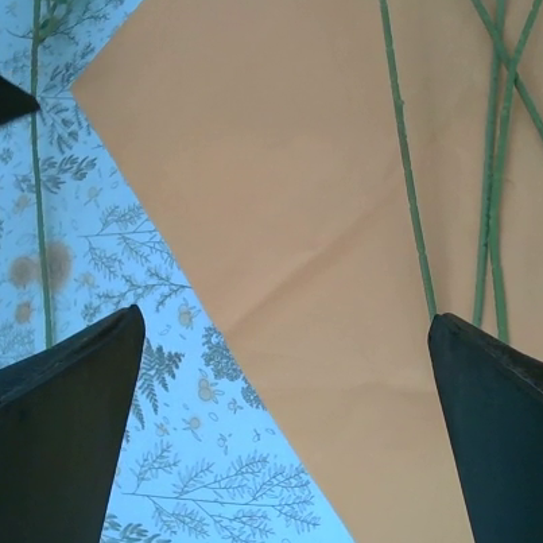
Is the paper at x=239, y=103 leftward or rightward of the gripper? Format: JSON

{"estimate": "left"}

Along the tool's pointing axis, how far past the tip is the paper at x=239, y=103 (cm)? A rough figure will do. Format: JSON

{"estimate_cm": 28}

